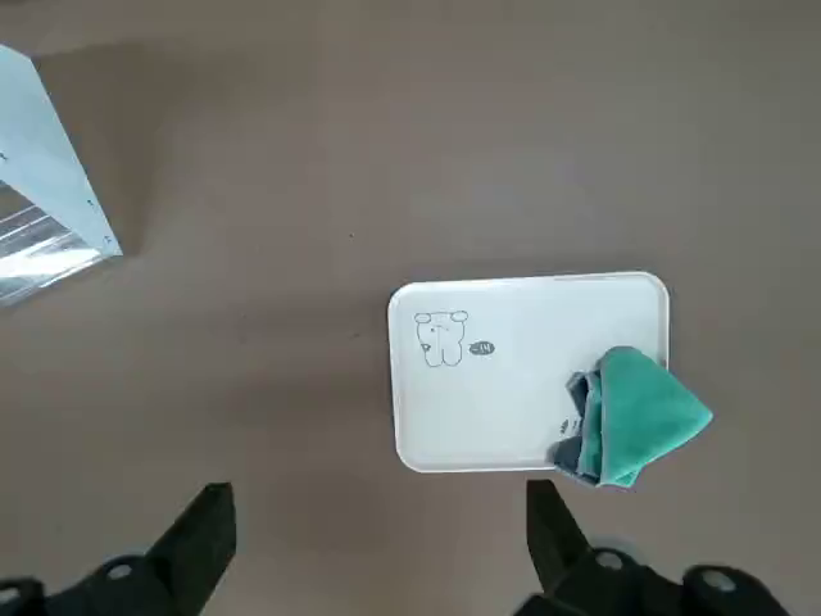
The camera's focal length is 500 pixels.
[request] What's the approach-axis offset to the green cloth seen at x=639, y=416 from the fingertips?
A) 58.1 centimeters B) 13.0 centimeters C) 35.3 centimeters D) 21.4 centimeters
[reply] C
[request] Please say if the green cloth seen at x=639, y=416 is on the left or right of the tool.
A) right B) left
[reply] A
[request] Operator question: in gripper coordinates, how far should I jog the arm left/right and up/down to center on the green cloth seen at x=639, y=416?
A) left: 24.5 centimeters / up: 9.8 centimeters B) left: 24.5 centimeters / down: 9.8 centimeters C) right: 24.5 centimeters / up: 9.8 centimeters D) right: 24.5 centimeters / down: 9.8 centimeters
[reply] D
